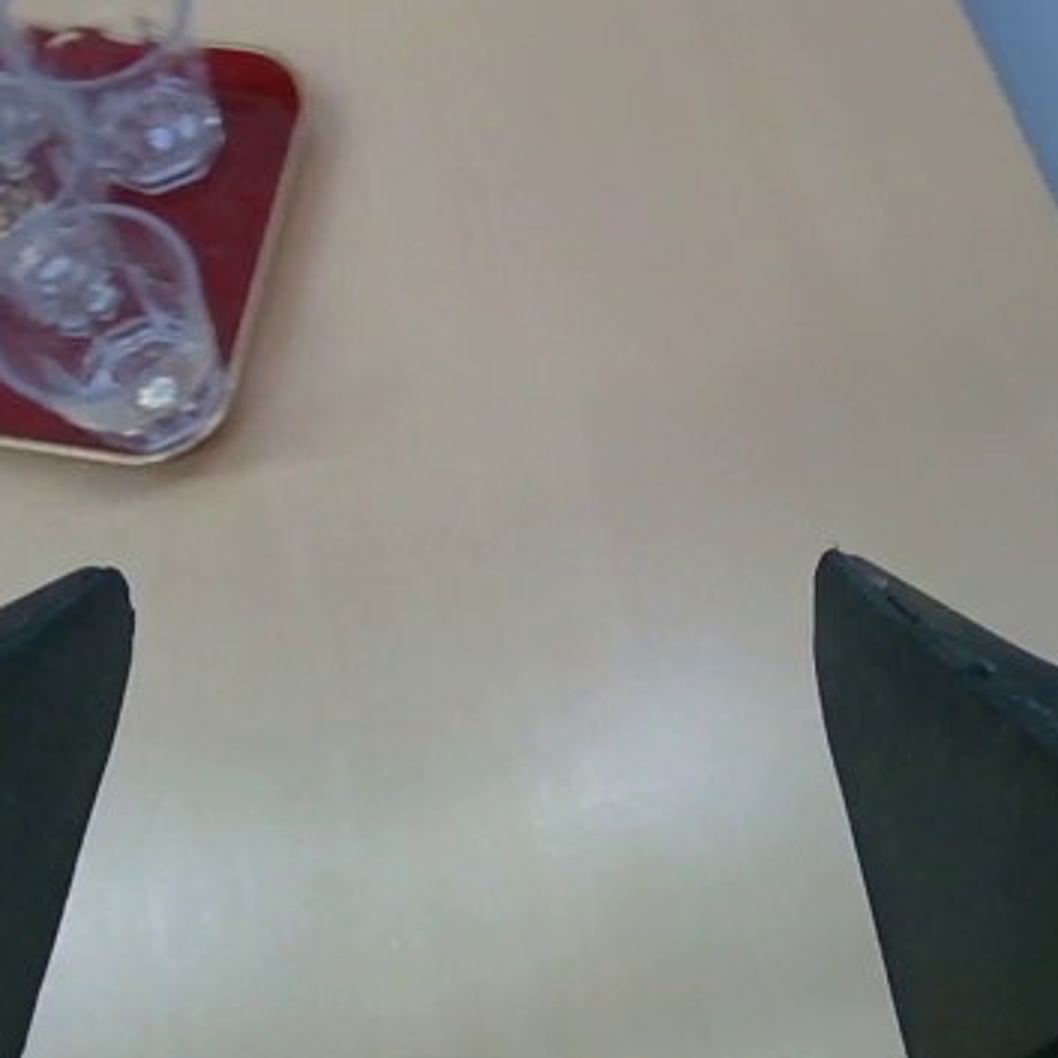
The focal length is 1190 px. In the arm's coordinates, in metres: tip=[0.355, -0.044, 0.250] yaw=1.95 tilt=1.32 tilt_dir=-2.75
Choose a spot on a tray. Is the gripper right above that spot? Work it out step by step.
Tray: pixel (265, 136)
Where the gripper would land: (532, 832)
Gap right in the image ≈ -0.094 m
Gap up in the image ≈ 0.247 m
Image right, in the arm's axes = (cos(yaw), sin(yaw)) = (cos(1.95), sin(1.95)) = (-0.370, 0.929)
Image up, in the arm's axes = (-sin(yaw), cos(yaw)) = (-0.929, -0.370)
Move = gap right · image right + gap up · image up = -0.094 · (-0.370, 0.929) + 0.247 · (-0.929, -0.370) = (-0.195, -0.179) m
New position = tip + move = (0.355, -0.044) + (-0.195, -0.179) = (0.160, -0.223) m
Length of the move = √((-0.195)² + (-0.179)²) = 0.265 m
Lined up (within 0.02 m)? 0.265 ≥ 0.02, so no
